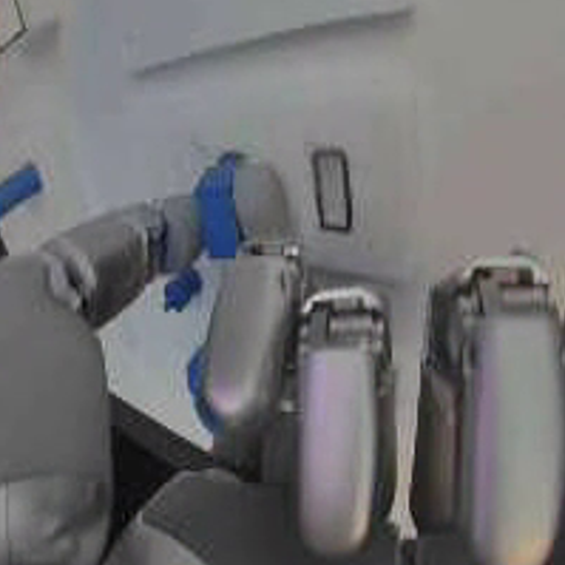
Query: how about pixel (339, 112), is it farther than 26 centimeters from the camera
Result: no
